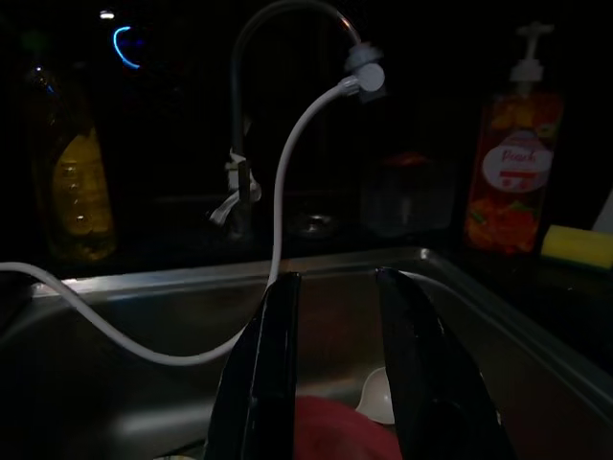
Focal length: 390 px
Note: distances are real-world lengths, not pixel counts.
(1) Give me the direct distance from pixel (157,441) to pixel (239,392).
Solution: Roughly 49.1 centimeters.
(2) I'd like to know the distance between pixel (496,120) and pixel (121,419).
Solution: My estimate is 57.3 centimeters.
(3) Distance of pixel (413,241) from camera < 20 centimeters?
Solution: no
